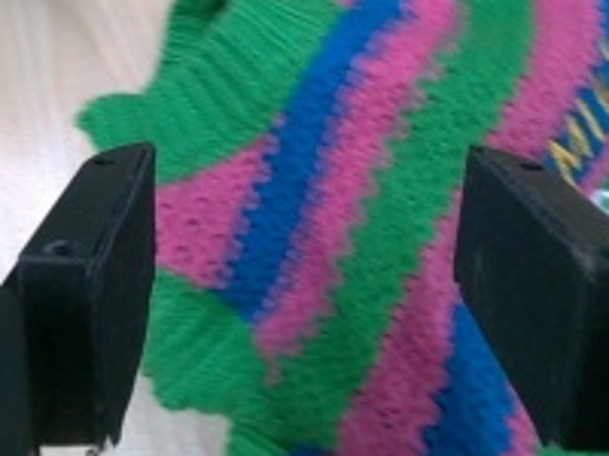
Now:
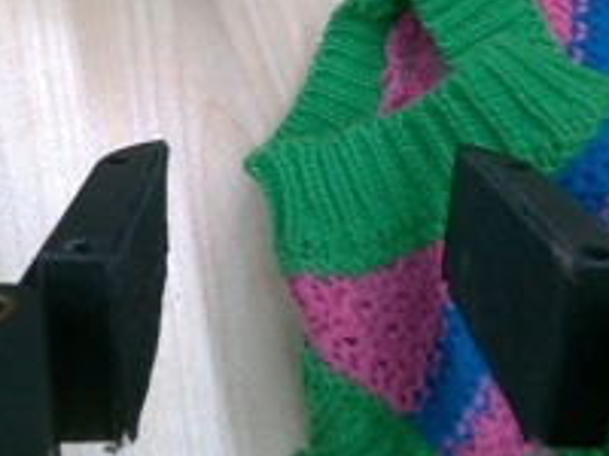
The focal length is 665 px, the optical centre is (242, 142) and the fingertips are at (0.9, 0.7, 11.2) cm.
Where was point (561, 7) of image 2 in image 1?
out of view
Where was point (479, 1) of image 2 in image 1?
out of view
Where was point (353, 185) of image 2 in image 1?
[157, 123]
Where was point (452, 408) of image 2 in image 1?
[257, 286]
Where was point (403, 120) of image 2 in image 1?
[187, 67]
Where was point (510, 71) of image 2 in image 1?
[256, 15]
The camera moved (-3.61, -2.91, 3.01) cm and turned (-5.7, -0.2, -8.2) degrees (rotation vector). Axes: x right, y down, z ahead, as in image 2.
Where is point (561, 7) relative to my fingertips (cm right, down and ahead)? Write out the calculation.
Match in image 1: out of view, so can't triangulate
Depth ≈ 14.6 cm
Right of the camera = (x − centre x) × depth ÷ focal length = (561 − 242) × 14.6 ÷ 665 = 7.0 cm
Down from the camera = (y − centre y) × depth ÷ focal length = (7 − 142) × 14.6 ÷ 665 = -3.0 cm
From the fingertips = (right, down, depth) − fingertips = (7.0, -3.0, 14.6) − (0.9, 0.7, 11.2) = (6.1, -3.7, 3.4) cm
Between the fingers? no
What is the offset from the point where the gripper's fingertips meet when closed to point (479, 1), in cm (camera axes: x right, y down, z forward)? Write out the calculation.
Match in image 1: out of view, so can't triangulate
Depth ≈ 14.7 cm
Right of the camera = (x − centre x) × depth ÷ focal length = (479 − 242) × 14.7 ÷ 665 = 5.2 cm
Down from the camera = (y − centre y) × depth ÷ focal length = (1 − 142) × 14.7 ÷ 665 = -3.1 cm
From the fingertips = (right, down, depth) − fingertips = (5.2, -3.1, 14.7) − (0.9, 0.7, 11.2) = (4.3, -3.8, 3.5) cm
Between the fingers? no
